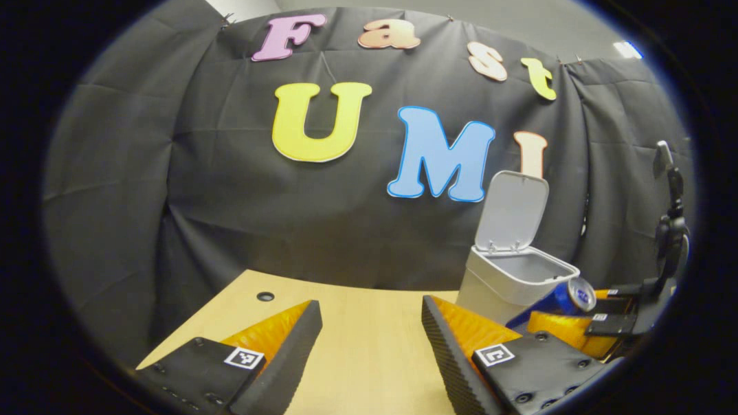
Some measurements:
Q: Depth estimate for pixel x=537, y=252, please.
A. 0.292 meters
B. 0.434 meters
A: B.
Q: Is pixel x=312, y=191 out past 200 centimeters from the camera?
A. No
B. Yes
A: A.
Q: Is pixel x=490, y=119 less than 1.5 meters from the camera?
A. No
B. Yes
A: B.
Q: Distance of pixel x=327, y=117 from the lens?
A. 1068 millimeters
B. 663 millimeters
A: B.
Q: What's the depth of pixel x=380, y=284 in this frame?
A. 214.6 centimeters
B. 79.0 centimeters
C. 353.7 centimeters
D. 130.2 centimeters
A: B.
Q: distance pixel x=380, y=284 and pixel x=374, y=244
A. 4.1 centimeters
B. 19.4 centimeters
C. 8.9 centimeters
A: B.
